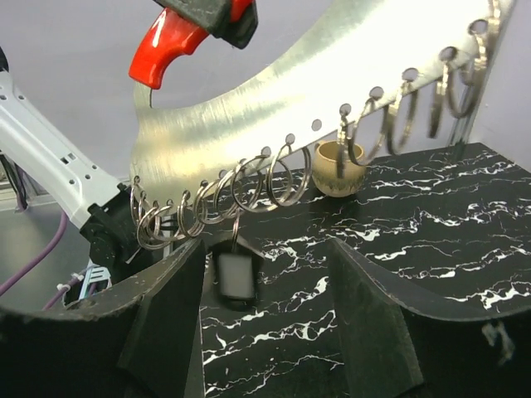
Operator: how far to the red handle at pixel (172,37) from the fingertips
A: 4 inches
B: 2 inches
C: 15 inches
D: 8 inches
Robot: A
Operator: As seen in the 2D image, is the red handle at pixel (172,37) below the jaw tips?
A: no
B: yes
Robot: A
